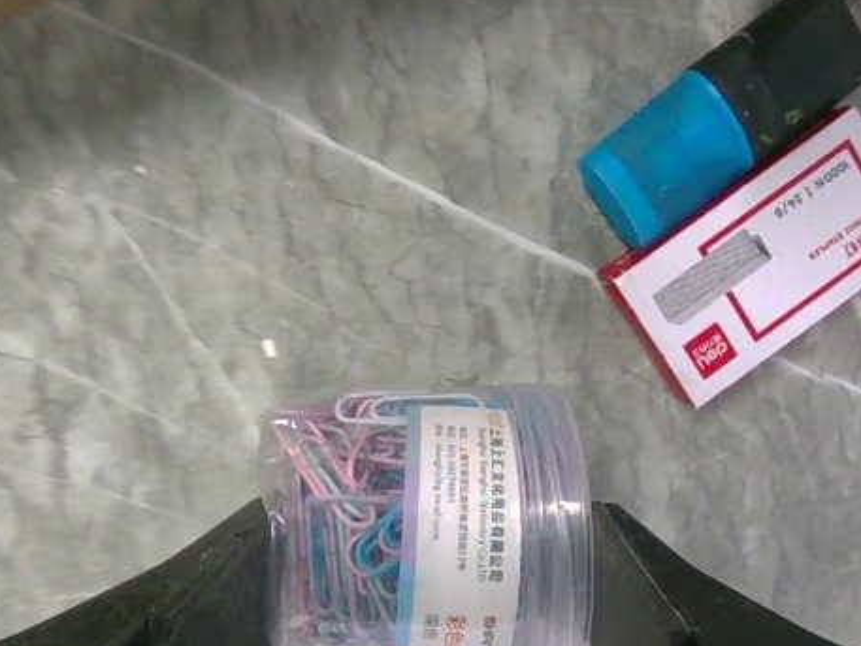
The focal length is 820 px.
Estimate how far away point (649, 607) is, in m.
0.093
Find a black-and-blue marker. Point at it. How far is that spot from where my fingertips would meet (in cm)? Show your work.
Where the fingertips would meet: pixel (439, 524), depth ~ 14.9 cm
Black-and-blue marker: pixel (769, 81), depth ~ 17.9 cm
Ahead = object depth - fingertip depth = 17.9 - 14.9 = 3.0 cm
Right of the fingertips ~ 7.2 cm
Down from the fingertips ~ -9.4 cm
Straight-line distance = sqrt(ahead**2 + right**2 + down**2) = sqrt(3.0**2 + 7.2**2 + (-9.4)**2) = 12.2 cm
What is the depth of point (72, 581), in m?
0.198
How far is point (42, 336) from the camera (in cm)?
18.6
